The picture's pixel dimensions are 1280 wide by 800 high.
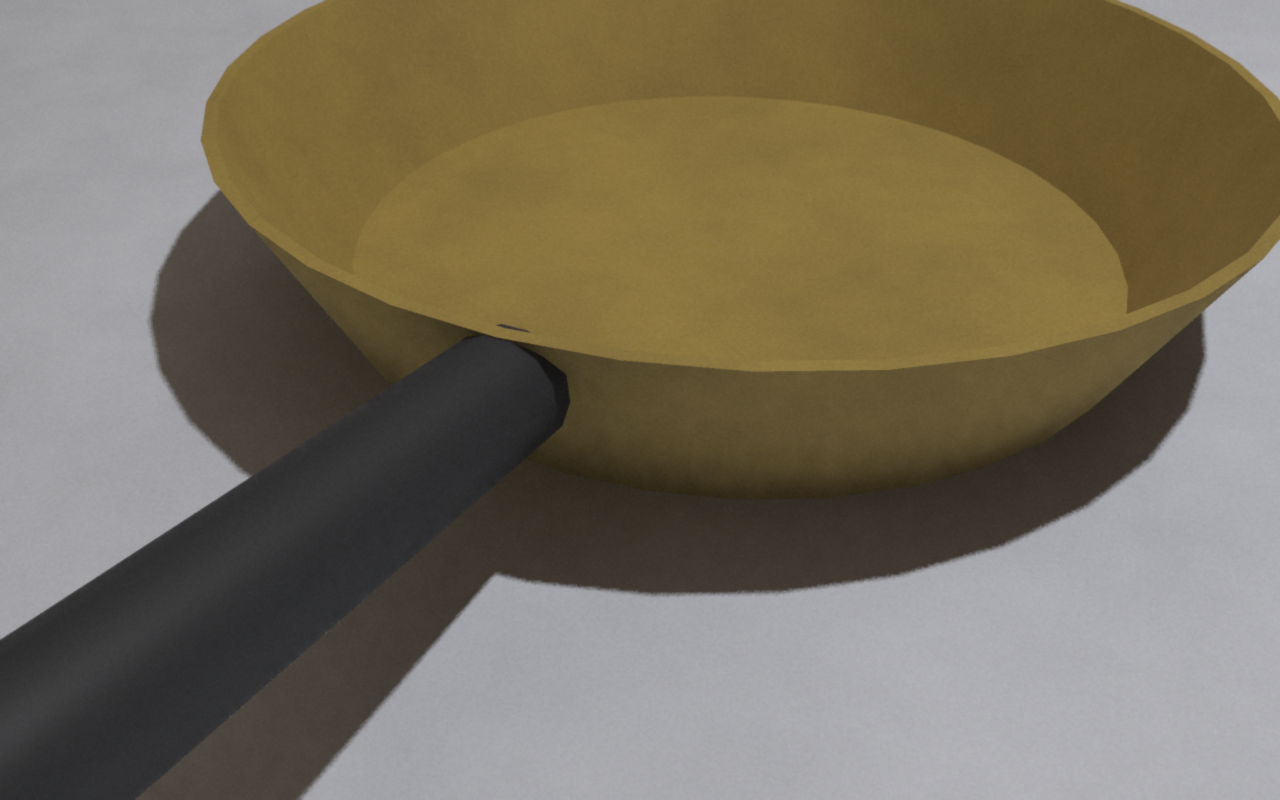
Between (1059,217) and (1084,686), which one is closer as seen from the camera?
(1084,686)

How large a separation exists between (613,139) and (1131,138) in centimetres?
13.8

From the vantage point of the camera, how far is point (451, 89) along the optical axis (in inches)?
14.68

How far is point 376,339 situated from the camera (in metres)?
0.25

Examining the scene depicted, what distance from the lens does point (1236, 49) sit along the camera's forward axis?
17.82 inches

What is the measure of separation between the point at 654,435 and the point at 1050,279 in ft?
0.43

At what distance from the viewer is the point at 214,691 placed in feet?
0.47

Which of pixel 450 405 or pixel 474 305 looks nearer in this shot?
pixel 450 405

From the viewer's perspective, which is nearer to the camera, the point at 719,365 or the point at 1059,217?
the point at 719,365

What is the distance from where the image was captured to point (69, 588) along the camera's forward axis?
23.0 centimetres

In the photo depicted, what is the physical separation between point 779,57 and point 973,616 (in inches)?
8.86

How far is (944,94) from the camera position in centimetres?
38.3

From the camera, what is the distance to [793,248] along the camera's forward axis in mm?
325

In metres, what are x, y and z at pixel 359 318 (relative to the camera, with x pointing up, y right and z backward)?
(0.015, -0.051, -0.241)

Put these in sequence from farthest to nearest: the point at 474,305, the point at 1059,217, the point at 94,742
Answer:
1. the point at 1059,217
2. the point at 474,305
3. the point at 94,742

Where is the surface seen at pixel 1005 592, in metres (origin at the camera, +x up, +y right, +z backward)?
(-0.033, 0.064, -0.231)

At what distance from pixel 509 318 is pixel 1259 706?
168mm

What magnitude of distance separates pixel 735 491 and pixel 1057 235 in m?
0.13

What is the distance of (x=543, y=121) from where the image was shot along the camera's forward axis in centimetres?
38.7

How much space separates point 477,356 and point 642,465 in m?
0.05

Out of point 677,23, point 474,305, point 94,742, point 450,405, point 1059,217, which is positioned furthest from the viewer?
point 677,23

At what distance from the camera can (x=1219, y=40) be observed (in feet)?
1.51

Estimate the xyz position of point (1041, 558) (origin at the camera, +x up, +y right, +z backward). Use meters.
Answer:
(-0.028, 0.072, -0.238)
